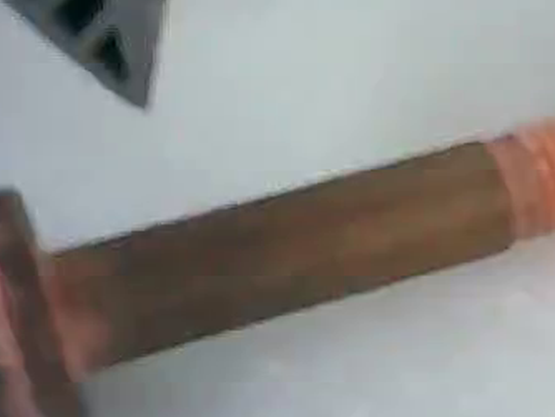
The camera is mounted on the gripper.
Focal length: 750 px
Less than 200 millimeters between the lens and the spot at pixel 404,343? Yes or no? Yes
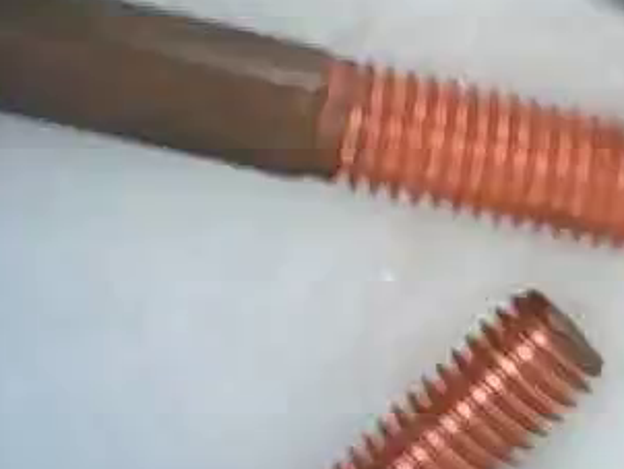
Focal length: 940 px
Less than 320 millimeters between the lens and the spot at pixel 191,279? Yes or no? Yes
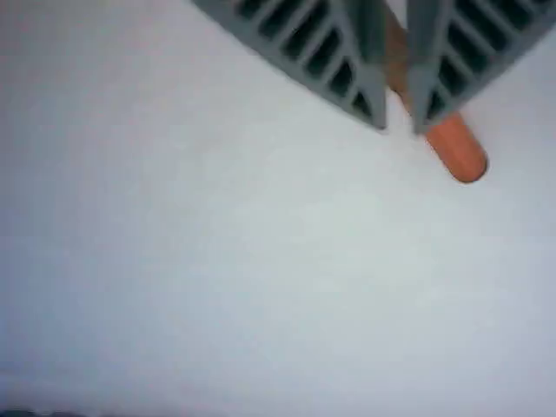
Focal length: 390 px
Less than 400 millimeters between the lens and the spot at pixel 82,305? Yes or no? Yes
